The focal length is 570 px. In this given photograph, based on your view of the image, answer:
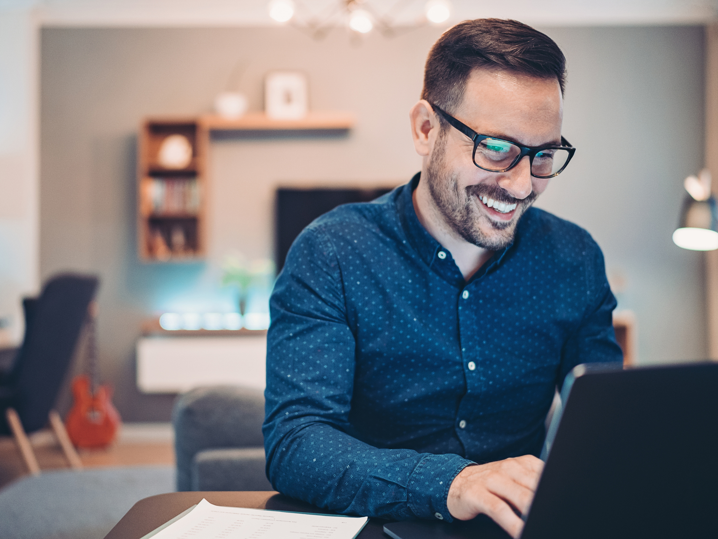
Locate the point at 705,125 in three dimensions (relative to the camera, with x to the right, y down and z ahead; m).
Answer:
(2.39, -0.99, 3.98)

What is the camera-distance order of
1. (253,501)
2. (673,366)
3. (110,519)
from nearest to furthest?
(673,366)
(253,501)
(110,519)

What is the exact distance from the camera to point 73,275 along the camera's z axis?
8.63ft

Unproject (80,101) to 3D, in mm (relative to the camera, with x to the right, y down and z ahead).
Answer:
(-1923, -1160, 3910)

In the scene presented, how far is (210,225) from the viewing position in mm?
3938

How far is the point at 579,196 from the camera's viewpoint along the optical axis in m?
3.96

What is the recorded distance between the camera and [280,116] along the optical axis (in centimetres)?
382

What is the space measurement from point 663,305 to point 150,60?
3.92 metres

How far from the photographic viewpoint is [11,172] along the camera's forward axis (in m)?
3.81

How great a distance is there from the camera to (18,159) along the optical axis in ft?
12.5

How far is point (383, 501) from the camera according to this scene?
667mm

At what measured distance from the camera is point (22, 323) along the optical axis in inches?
150

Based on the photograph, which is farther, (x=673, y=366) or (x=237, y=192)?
(x=237, y=192)

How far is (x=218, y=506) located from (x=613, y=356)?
728 millimetres

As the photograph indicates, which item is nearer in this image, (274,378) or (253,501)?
(253,501)

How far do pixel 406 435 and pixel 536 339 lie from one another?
11.2 inches

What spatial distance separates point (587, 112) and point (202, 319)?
2.98 m

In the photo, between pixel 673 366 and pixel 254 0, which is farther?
pixel 254 0

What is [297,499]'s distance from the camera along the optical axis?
734 mm

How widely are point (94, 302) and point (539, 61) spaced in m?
2.92

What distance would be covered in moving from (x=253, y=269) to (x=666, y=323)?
285cm

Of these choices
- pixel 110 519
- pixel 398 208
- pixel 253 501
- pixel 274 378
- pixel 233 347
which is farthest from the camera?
pixel 233 347

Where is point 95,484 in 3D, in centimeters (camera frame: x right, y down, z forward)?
(-82, 66, 175)
